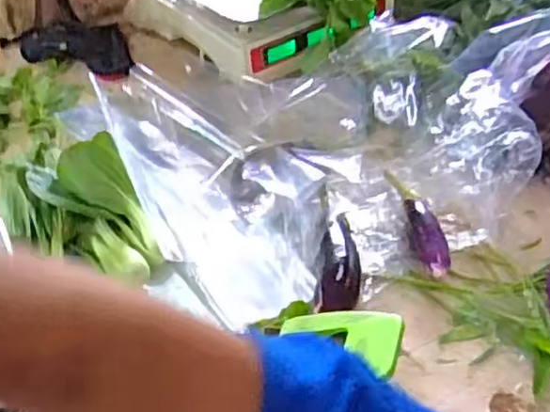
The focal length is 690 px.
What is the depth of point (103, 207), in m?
0.743
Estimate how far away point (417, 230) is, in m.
0.812
